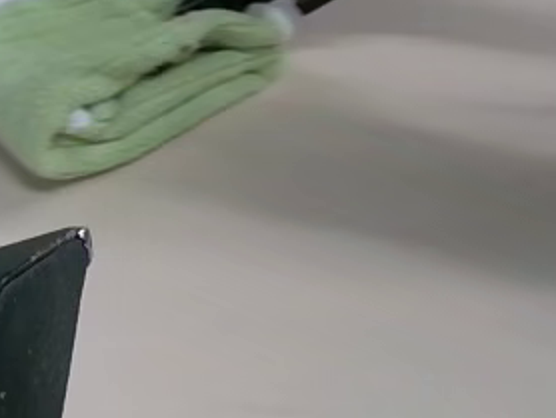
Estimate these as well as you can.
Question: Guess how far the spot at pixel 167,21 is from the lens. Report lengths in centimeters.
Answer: 41.1 centimetres

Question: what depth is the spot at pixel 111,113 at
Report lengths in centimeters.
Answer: 36.8 centimetres

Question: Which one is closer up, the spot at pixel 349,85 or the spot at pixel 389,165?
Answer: the spot at pixel 389,165

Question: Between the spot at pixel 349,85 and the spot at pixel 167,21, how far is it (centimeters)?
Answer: 10.0 centimetres

